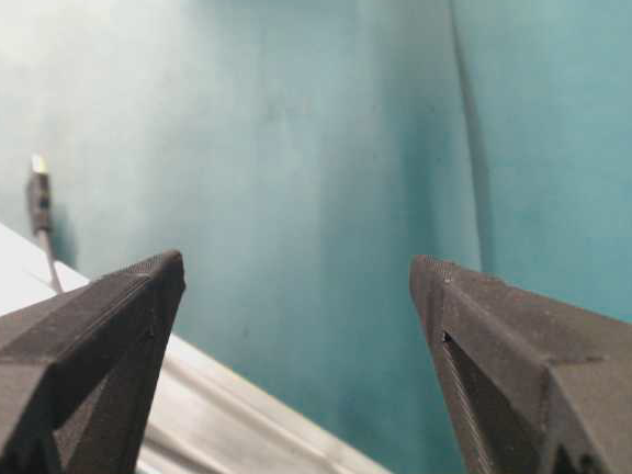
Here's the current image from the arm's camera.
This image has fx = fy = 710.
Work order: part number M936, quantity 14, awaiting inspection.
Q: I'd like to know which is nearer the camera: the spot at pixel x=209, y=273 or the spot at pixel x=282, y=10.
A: The spot at pixel x=209, y=273
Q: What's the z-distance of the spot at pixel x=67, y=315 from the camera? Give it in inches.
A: 4.0 in
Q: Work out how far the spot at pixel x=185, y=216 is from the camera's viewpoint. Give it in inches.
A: 16.0 in
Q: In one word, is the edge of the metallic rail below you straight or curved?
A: Straight
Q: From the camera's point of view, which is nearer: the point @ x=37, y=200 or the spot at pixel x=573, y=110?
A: The point @ x=37, y=200
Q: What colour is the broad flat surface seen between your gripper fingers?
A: The surface is teal.
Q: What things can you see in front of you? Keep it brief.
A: Two gripper fingers, a metallic rail, a thin dark cable-like object, a flat surface
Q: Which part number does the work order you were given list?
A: The work order lists part number M936.
